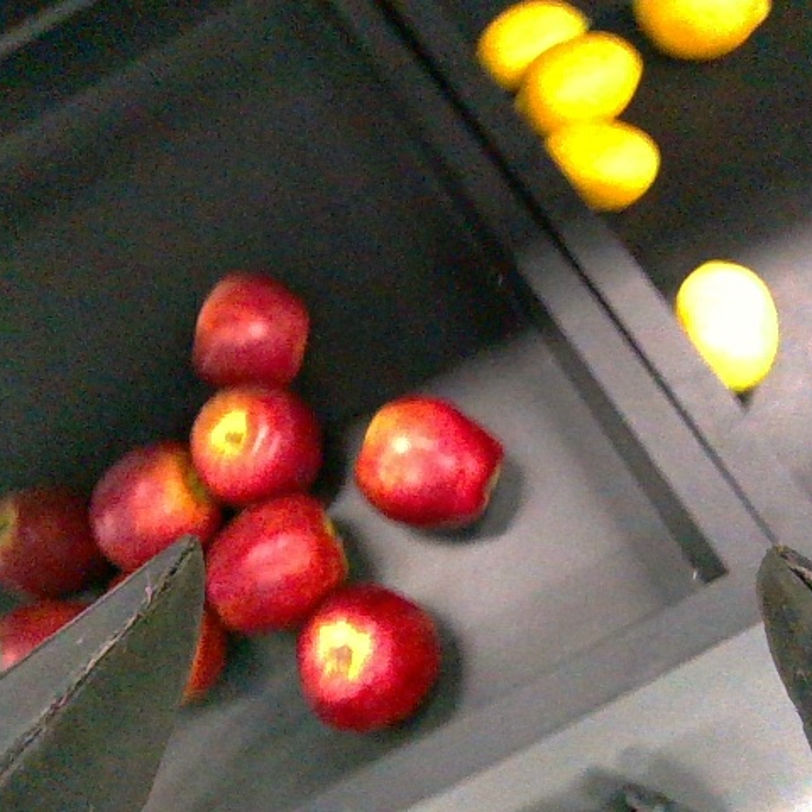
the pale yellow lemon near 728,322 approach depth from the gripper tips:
276 millimeters
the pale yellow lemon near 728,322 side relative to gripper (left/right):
right
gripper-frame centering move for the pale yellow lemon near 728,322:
right by 160 millimeters, down by 74 millimeters
